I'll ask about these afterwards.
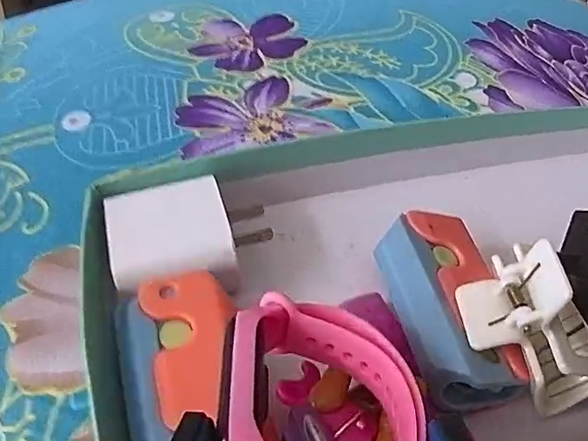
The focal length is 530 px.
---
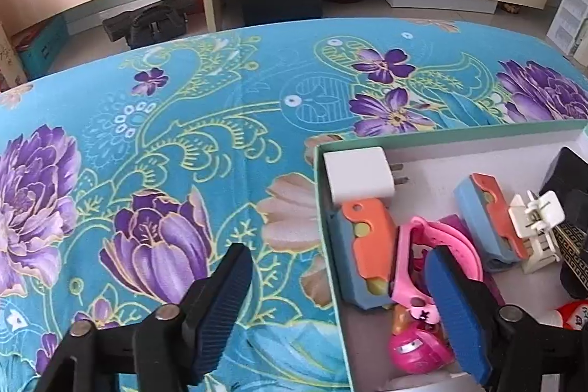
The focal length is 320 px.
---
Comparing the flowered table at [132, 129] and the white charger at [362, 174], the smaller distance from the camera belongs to the white charger.
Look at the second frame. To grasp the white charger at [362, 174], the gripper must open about 42 millimetres.
